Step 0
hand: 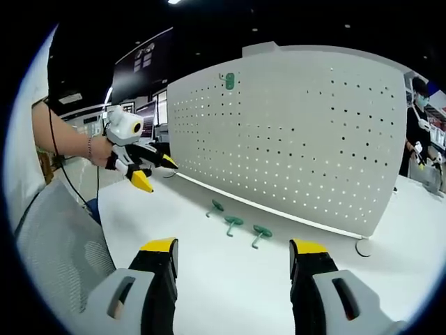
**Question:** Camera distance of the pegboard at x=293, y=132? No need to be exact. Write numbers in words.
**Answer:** twenty-seven centimetres

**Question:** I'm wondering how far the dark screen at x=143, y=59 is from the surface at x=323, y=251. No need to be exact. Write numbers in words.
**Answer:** one hundred one centimetres

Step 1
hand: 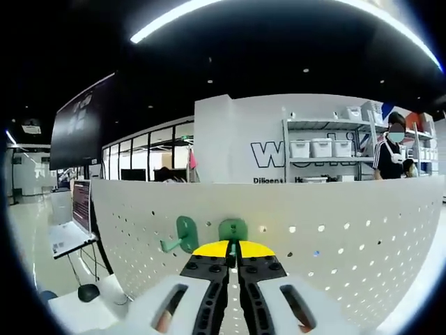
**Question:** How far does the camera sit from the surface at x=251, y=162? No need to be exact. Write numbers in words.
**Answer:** two hundred sixty-four centimetres

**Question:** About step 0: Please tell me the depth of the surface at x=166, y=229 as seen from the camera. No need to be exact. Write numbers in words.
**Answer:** twenty-nine centimetres

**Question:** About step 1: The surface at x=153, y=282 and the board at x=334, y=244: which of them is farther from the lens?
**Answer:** the surface at x=153, y=282

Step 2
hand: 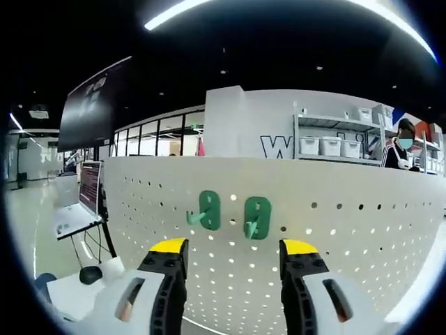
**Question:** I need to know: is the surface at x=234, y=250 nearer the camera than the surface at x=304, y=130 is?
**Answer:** yes

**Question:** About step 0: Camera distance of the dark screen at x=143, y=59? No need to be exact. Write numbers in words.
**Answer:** fifty-five centimetres

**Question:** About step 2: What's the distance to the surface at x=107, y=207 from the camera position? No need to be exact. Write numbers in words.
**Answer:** twenty-seven centimetres

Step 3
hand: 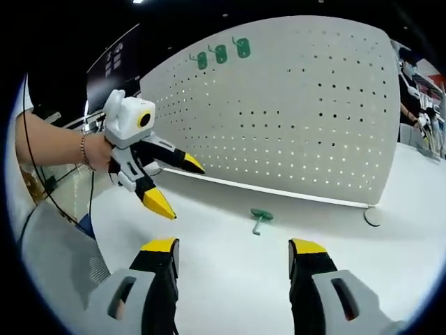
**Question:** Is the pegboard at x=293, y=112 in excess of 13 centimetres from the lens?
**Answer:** yes

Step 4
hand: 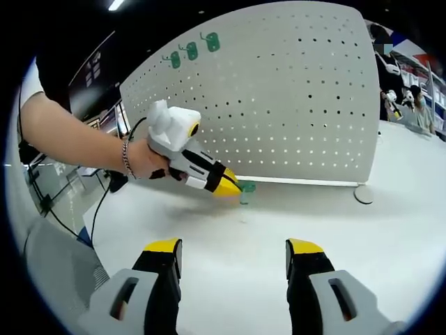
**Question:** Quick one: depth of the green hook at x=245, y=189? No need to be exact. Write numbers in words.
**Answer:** twenty-six centimetres

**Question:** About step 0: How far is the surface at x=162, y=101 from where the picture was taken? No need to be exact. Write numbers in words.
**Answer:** four hundred forty-seven centimetres

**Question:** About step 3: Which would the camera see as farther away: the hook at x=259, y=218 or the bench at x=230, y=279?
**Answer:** the hook

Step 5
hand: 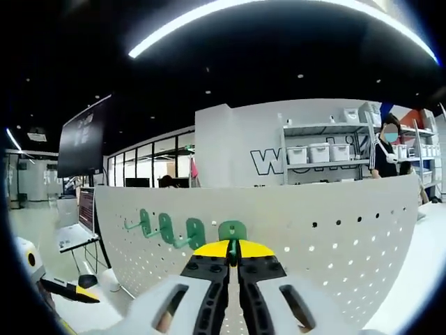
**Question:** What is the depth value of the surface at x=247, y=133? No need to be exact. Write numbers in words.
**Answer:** two hundred seventy-one centimetres

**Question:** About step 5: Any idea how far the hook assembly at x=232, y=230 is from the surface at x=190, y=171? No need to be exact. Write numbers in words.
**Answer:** two hundred sixty-six centimetres

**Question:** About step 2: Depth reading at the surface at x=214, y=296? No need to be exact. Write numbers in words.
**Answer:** sixteen centimetres

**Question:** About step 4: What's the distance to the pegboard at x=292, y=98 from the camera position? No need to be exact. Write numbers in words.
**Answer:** twenty-one centimetres

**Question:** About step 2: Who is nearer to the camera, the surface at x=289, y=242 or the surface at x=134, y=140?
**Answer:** the surface at x=289, y=242

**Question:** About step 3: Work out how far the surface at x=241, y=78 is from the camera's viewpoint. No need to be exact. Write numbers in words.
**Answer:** twenty-four centimetres

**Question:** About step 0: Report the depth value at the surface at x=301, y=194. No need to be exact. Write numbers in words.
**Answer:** twenty-nine centimetres

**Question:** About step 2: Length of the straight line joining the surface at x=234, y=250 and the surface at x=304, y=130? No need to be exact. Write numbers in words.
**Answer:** two hundred fifty-five centimetres

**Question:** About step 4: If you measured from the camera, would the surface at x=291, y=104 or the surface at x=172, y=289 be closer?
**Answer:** the surface at x=172, y=289

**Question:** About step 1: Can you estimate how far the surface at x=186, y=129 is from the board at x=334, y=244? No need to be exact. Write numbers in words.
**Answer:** three hundred fifty-eight centimetres

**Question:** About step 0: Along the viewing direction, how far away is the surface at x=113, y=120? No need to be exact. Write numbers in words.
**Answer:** twenty-two centimetres

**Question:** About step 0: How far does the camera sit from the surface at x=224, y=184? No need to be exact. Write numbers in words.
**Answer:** forty-three centimetres

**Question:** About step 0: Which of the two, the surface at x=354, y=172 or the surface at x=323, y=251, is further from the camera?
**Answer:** the surface at x=354, y=172

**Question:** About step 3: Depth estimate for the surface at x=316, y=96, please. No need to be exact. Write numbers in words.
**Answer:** nineteen centimetres

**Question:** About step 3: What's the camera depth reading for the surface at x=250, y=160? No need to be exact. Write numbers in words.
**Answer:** thirty-two centimetres

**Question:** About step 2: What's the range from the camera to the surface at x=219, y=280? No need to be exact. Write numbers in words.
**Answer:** sixteen centimetres

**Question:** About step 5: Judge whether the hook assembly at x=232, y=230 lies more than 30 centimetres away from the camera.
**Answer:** no

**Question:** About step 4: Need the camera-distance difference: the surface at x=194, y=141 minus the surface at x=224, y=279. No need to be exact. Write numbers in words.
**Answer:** twelve centimetres

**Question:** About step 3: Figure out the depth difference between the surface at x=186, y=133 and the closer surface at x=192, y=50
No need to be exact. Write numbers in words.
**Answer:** thirteen centimetres

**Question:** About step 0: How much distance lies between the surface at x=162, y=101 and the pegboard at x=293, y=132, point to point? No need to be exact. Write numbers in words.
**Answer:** five hundred fifty-two centimetres

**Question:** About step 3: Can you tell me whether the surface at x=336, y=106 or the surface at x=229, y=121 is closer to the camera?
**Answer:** the surface at x=336, y=106

